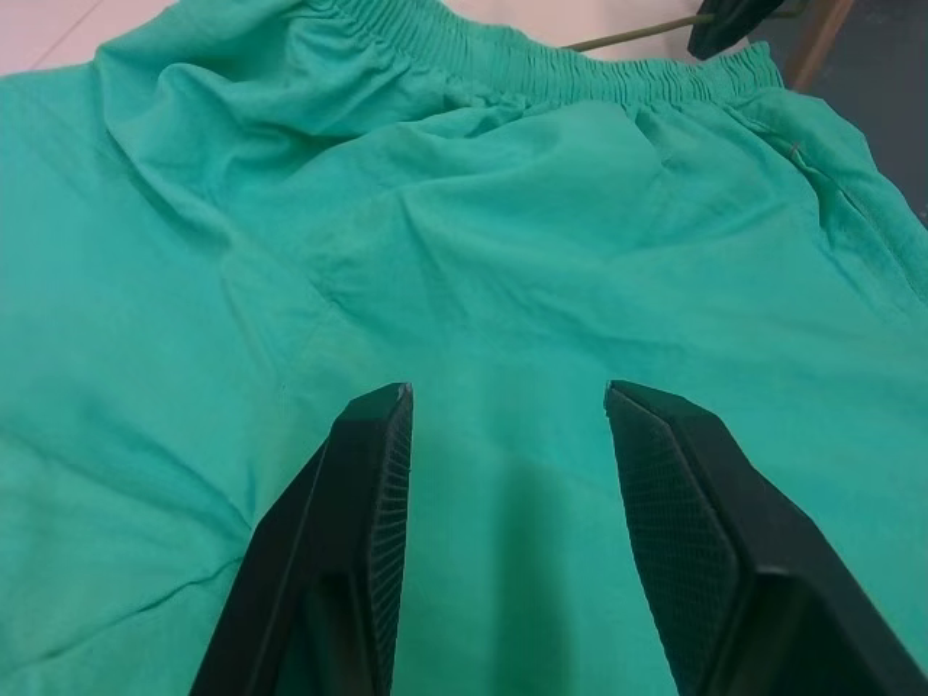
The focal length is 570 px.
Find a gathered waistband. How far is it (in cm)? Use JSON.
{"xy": [495, 57], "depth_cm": 23.2}
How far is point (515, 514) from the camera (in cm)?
14.3
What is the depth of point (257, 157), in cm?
20.2
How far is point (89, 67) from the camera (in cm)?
20.7
